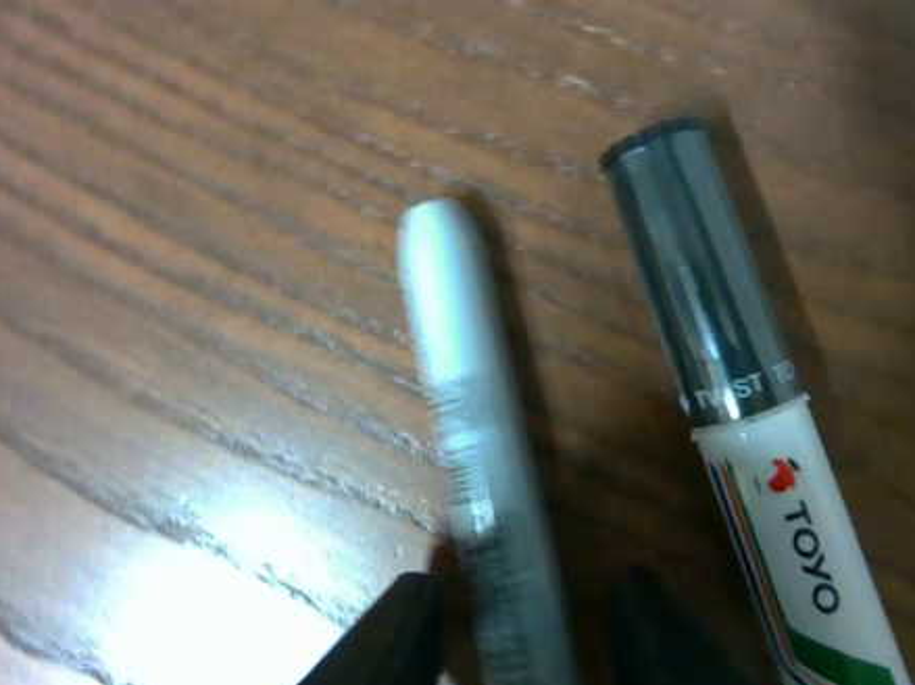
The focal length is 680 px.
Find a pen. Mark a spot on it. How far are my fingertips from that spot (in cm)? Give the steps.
Where the fingertips would meet: pixel (519, 620), depth ~ 9.5 cm
Pen: pixel (743, 398), depth ~ 8.5 cm
Ahead = object depth - fingertip depth = 8.5 - 9.5 = -1.0 cm
Right of the fingertips ~ 2.8 cm
Down from the fingertips ~ -3.1 cm
Distance = sqrt(ahead**2 + right**2 + down**2) = sqrt((-1.0)**2 + 2.8**2 + (-3.1)**2) = 4.3 cm
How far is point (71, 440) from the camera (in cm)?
10.5
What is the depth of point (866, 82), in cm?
9.6
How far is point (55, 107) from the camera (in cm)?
10.5
